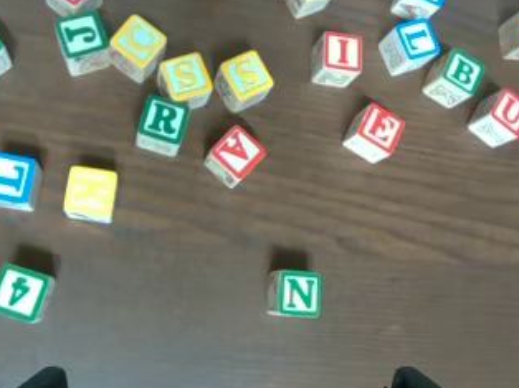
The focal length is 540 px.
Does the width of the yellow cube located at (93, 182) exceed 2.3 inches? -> Nope
